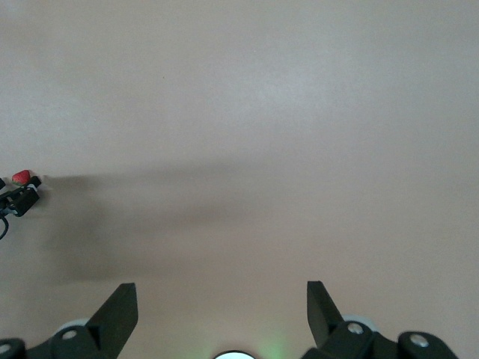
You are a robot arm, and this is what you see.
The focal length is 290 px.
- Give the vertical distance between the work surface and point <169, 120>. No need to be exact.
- It's 0 mm up.
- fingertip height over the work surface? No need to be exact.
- The drop is 476 mm.
